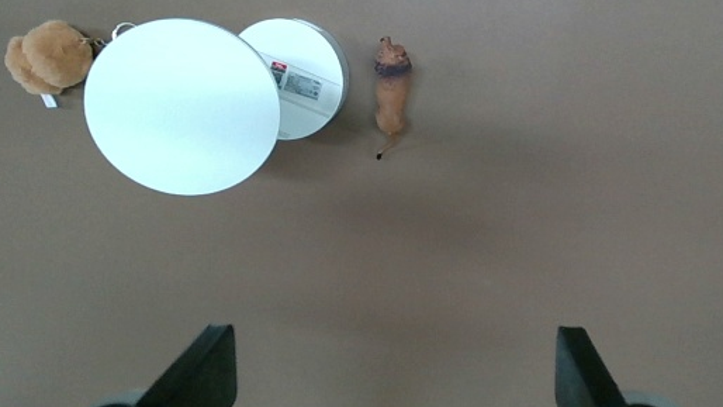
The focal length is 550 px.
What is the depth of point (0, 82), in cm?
56.1
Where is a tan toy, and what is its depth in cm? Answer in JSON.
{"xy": [51, 59], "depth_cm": 51.4}
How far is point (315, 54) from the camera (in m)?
0.520
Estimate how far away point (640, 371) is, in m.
0.623
